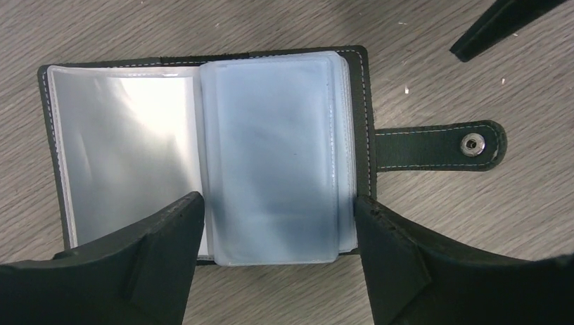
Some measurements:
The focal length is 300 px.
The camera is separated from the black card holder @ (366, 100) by 151mm.
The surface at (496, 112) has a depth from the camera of 155mm.
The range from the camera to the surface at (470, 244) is 158mm.
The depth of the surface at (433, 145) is 153mm.
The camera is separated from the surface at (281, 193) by 139mm.
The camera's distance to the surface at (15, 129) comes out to 150mm.
